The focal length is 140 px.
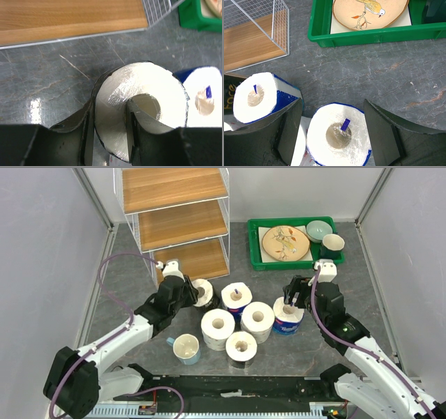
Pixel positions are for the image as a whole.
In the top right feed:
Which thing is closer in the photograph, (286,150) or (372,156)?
(286,150)

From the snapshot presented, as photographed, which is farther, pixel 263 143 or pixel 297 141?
pixel 297 141

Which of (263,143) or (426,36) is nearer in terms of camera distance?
(263,143)

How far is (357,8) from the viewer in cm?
38.9

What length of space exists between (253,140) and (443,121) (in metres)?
0.340

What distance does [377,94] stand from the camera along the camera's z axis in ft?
1.054

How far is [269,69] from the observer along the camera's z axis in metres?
0.426

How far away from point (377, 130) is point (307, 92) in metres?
0.286

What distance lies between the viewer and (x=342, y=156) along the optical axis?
0.198 metres

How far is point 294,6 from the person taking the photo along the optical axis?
49.0 cm

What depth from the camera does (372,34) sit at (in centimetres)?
31.1

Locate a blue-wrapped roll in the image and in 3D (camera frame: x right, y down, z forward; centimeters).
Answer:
(338, 132), at (0.6, 7.7, 20.9)

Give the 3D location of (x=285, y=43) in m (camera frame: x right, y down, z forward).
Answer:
(-0.155, -0.127, 0.432)

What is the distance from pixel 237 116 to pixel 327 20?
35.5cm

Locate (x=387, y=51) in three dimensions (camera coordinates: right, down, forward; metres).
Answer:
(0.139, -0.082, 0.350)

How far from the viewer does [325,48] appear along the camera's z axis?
1.311 feet

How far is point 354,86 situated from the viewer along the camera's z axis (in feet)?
1.119

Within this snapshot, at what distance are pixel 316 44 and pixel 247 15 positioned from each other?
0.183m
